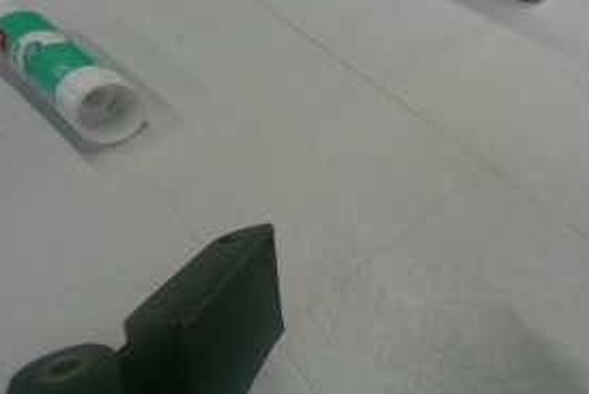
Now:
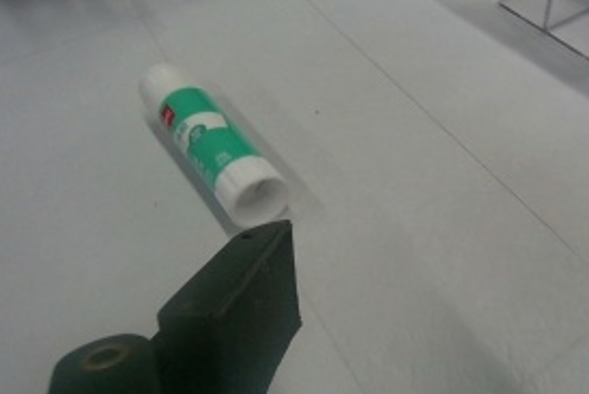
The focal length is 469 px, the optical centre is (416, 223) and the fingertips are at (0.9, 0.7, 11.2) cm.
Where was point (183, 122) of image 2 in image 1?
[16, 42]
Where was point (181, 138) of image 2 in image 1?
[16, 59]
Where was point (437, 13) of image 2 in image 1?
out of view
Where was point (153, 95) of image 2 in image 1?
out of view
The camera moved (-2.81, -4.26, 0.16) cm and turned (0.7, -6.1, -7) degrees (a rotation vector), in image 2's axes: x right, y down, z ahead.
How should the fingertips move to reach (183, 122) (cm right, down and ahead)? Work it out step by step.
Match in image 1: (16, 42)
Lens distortion: small
Without the rotation = (16, 42) rotated by (-0.7, 6.1, 7) degrees = (119, 21)
Parallax in y = 21 - 122 = -101 px
Pixels from centre = 21 - 223 = -202 px
Depth = (focal length * move down - pixels from centre * move ahead) / parallax = (469 * (-4.26) - (-202) * 0.16) / (-101) = (-1997.94 - (-32.32)) / (-101) = -1965.62 / (-101) = 19.5 cm
Right of the camera = (x - centre x) * depth / focal length = (183 - 416) * 19.5 / 469 = -9.7 cm
Down from the camera = (y - centre y) * depth / focal length = (122 - 223) * 19.5 / 469 = -4.2 cm
Offset = (right, down, depth) - fingertips = (-9.7, -4.2, 19.5) - (0.9, 0.7, 11.2) = (-10.6, -4.9, 8.3) cm
Between the fingers? no
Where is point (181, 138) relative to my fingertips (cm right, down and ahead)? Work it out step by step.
Match in image 1: (16, 59)
Lens distortion: small
Without the rotation = (16, 59) rotated by (-0.7, 6.1, 7) degrees = (117, 37)
Parallax in y = 37 - 138 = -101 px
Pixels from centre = 37 - 223 = -186 px
Depth = (focal length * move down - pixels from centre * move ahead) / parallax = (469 * (-4.26) - (-186) * 0.16) / (-101) = (-1997.94 - (-29.76)) / (-101) = -1968.18 / (-101) = 19.5 cm
Right of the camera = (x - centre x) * depth / focal length = (181 - 416) * 19.5 / 469 = -9.8 cm
Down from the camera = (y - centre y) * depth / focal length = (138 - 223) * 19.5 / 469 = -3.5 cm
Offset = (right, down, depth) - fingertips = (-9.8, -3.5, 19.5) - (0.9, 0.7, 11.2) = (-10.7, -4.2, 8.3) cm
Between the fingers? no
